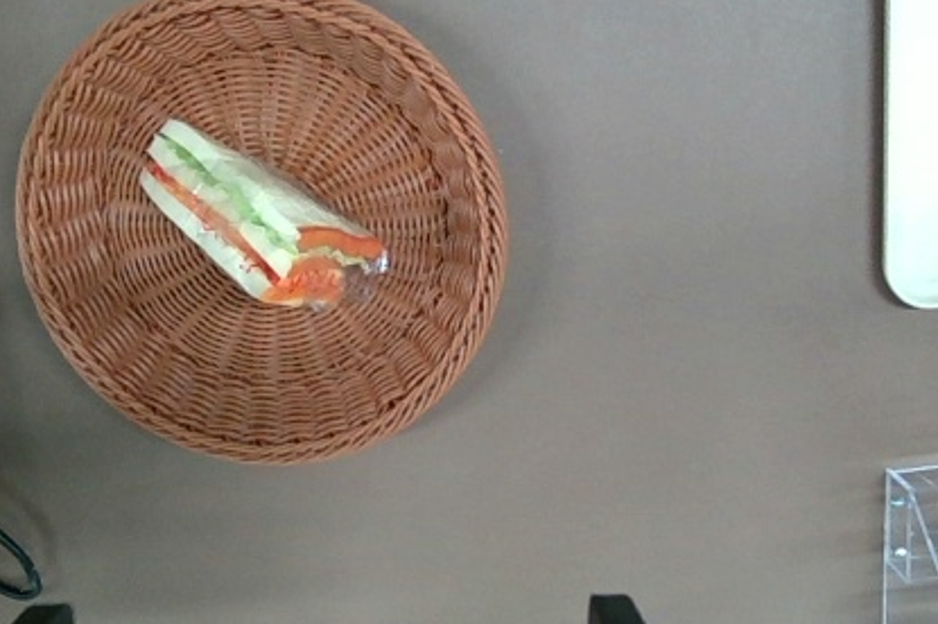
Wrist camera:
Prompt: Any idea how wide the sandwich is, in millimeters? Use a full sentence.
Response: The true width of the sandwich is 65mm.

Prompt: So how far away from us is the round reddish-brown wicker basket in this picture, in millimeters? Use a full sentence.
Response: From where the picture was taken, the round reddish-brown wicker basket is about 574mm away.

